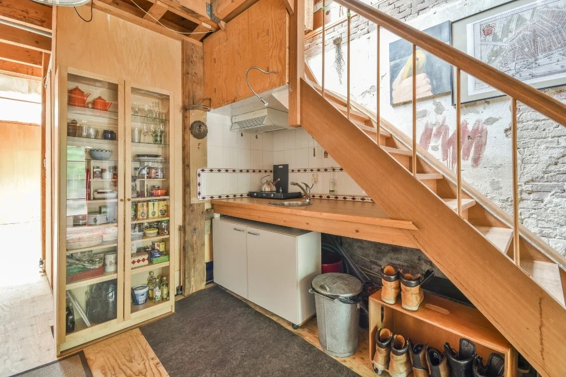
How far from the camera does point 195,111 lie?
271 cm

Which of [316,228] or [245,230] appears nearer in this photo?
[316,228]

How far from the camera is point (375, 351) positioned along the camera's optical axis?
5.64 feet

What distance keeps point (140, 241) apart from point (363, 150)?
2.11m

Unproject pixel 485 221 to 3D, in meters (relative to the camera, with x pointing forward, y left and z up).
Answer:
(1.77, -1.41, -0.23)

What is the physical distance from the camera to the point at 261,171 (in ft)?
11.0

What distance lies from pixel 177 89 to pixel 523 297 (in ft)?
9.93

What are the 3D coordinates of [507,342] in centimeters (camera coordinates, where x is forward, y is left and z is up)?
(124, -110, -75)

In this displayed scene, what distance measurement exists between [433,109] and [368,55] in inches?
34.2

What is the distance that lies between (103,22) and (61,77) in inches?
28.7

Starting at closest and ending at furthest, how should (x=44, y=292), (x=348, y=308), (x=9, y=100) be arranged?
(x=348, y=308) < (x=44, y=292) < (x=9, y=100)

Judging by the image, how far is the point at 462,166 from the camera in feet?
6.37

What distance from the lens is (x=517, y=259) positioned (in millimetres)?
1109

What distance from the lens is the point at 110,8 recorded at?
216cm

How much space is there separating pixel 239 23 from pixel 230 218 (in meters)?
1.94

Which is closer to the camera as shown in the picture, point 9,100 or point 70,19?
point 70,19

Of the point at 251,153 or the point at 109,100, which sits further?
the point at 251,153

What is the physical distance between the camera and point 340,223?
5.80 ft

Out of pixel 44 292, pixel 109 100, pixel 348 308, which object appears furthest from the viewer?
pixel 44 292

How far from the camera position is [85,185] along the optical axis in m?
2.01

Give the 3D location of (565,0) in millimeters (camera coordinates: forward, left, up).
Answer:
(1529, -1701, 1129)

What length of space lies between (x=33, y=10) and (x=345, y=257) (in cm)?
359

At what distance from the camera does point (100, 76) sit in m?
1.97
